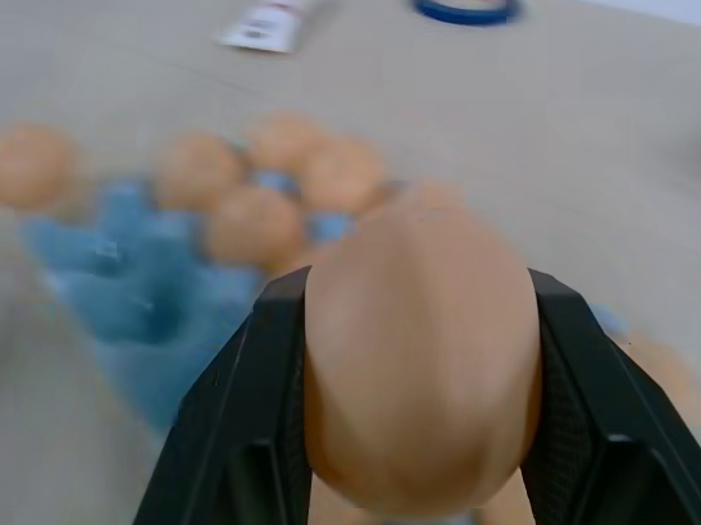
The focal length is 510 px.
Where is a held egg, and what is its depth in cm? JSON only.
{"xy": [422, 357], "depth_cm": 6.4}
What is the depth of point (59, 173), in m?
0.266
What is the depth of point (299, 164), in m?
0.249
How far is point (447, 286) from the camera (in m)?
0.070
